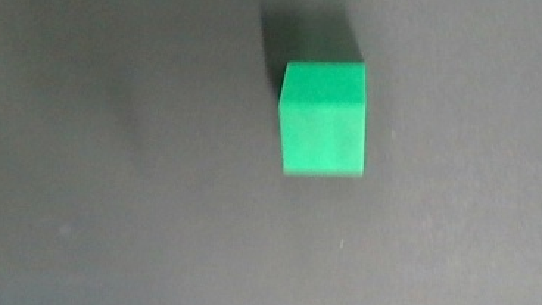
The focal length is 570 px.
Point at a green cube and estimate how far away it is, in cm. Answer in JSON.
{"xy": [321, 109], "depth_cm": 23.3}
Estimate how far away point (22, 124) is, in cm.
28.7
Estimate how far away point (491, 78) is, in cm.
25.6
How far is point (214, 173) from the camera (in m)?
0.301
